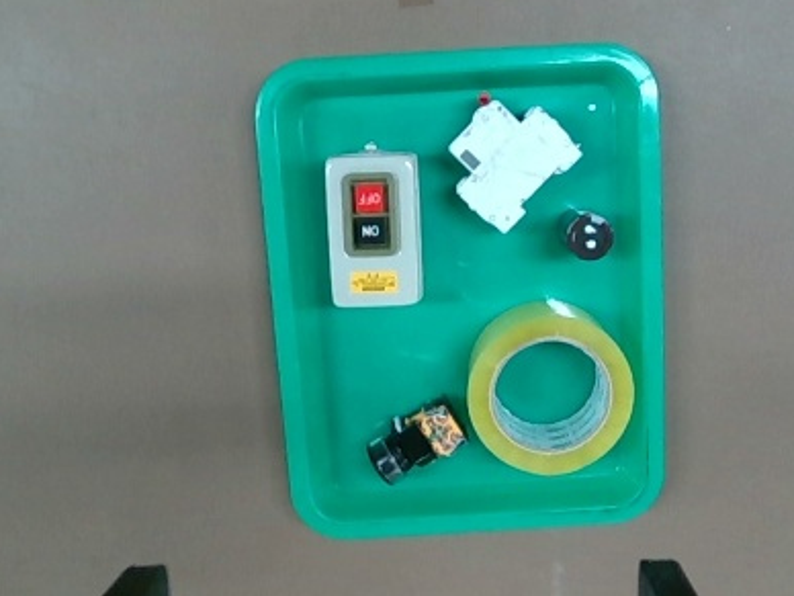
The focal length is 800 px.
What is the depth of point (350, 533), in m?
0.566
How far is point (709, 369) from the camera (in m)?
0.582
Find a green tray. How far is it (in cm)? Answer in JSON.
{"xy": [359, 369], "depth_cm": 57.4}
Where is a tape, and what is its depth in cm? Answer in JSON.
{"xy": [559, 447], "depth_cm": 54.2}
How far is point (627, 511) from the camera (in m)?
0.578
